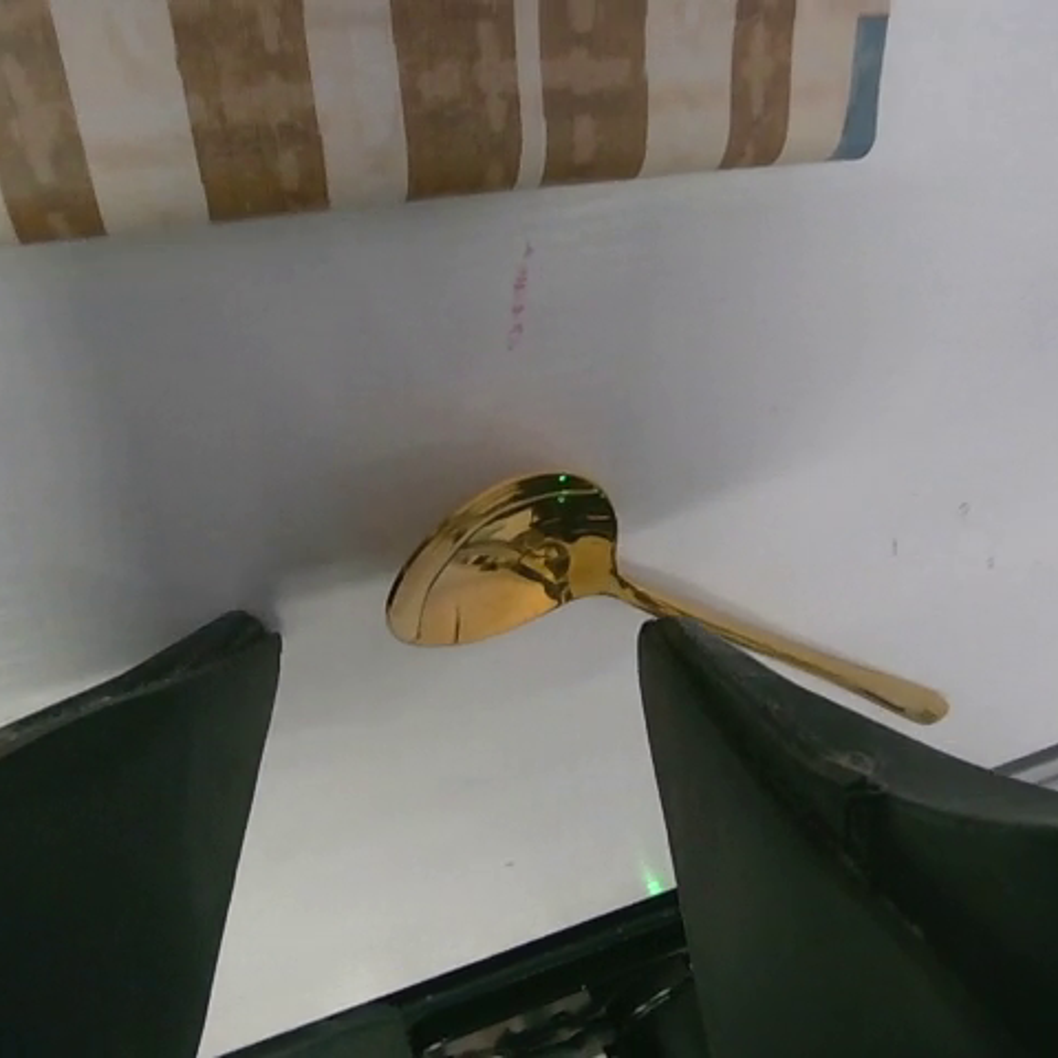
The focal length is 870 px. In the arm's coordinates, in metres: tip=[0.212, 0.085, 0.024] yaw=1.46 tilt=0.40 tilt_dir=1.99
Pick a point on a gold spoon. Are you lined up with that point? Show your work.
Gold spoon: pixel (525, 549)
Spot straight below the gripper: (438, 598)
Offset right in the picture ≈ 0.016 m
Offset up in the picture ≈ 0.007 m
Picture right, in the arm's axes = (cos(yaw), sin(yaw)) = (cos(1.46), sin(1.46)) = (0.111, 0.994)
Picture up, in the arm's axes = (-sin(yaw), cos(yaw)) = (-0.994, 0.111)
Move = offset right * picture right + offset up * picture up = 0.016 * (0.111, 0.994) + 0.007 * (-0.994, 0.111) = (-0.005, 0.017) m
Target = tip + move = (0.212, 0.085) + (-0.005, 0.017) = (0.207, 0.102) m
Distance to move = sqrt((-0.005)^2 + 0.017^2) = 0.018 m
Lined up (within 0.02 m)? 0.018 < 0.02, so yes
